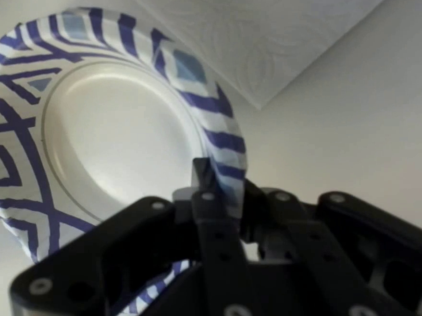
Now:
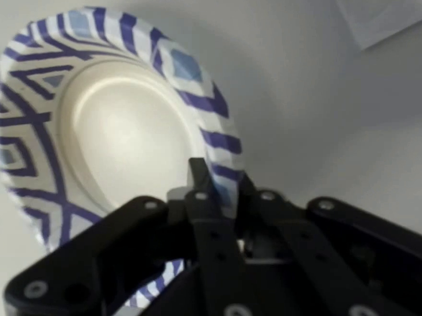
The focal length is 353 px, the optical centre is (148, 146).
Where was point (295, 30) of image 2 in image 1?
hidden
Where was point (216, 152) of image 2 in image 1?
moved
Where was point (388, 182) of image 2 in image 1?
[317, 186]
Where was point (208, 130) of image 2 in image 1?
moved
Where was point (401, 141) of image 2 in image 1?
[314, 157]
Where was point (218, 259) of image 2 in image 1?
on the gripper
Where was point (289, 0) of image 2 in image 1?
hidden
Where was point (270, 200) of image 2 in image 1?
on the gripper
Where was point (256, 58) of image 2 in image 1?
hidden
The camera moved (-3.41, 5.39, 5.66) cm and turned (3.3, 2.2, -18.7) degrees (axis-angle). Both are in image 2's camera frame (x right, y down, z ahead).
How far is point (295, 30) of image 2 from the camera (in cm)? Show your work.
Same point in image 1: hidden, so can't triangulate
Depth by eye: about 16.5 cm
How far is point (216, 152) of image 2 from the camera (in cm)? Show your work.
Same point in image 1: it moved, so can't triangulate
Depth by eye: about 13.4 cm
